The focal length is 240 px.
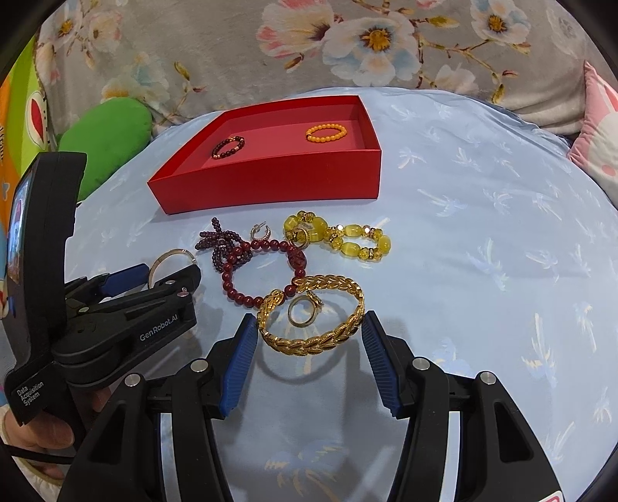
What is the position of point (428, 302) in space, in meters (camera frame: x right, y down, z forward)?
(0.078, 0.029, 0.143)

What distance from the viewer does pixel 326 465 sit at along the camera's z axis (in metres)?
0.091

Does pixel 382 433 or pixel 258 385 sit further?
pixel 258 385

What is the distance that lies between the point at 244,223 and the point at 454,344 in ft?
0.641

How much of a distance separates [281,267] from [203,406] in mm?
127

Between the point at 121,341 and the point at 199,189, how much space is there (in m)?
0.172

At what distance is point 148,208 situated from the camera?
26.5 centimetres

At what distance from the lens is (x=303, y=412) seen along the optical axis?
0.370 feet

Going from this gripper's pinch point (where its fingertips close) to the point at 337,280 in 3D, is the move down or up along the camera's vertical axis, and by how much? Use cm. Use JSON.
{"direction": "up", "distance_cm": 2.4}

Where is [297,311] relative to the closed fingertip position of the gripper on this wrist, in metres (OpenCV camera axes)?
(-0.010, -0.003, 0.024)

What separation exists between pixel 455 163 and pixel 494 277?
17.5 centimetres

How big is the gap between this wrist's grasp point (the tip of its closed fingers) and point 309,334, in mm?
16

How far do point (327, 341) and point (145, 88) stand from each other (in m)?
0.778

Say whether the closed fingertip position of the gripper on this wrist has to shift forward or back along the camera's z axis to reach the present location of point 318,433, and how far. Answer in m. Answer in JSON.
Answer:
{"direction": "back", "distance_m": 0.025}

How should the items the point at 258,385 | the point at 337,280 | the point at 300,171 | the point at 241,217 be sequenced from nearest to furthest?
the point at 258,385
the point at 337,280
the point at 300,171
the point at 241,217

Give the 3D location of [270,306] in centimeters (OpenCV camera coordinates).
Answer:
(-2.3, 2.6, 13.4)

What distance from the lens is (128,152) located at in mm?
438

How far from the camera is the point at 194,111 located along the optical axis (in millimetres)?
518

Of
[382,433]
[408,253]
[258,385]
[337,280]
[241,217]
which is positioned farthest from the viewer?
[241,217]

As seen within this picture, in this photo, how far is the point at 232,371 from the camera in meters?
0.076

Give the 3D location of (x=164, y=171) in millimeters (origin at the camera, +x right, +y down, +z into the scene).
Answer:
(-173, -104, 231)

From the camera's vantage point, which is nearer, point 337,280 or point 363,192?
point 337,280

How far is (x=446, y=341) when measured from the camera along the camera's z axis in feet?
0.407

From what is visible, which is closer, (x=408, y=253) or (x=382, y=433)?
(x=382, y=433)

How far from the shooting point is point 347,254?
0.176 metres

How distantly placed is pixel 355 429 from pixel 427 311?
85 mm

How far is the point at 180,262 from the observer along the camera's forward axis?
0.646 ft
